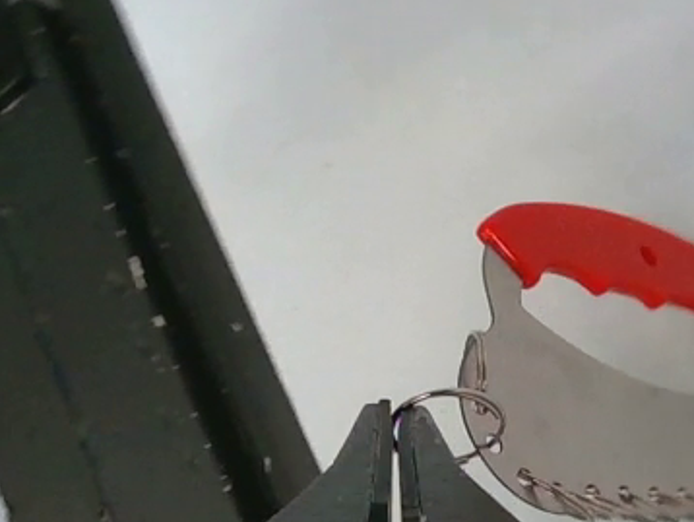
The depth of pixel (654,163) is 0.264 meters.
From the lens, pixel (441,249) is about 0.293 meters away.
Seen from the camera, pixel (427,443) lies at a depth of 0.115 meters.
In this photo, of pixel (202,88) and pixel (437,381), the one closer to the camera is pixel (437,381).
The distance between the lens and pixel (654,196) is 0.263 meters.
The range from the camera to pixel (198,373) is 0.334 meters.
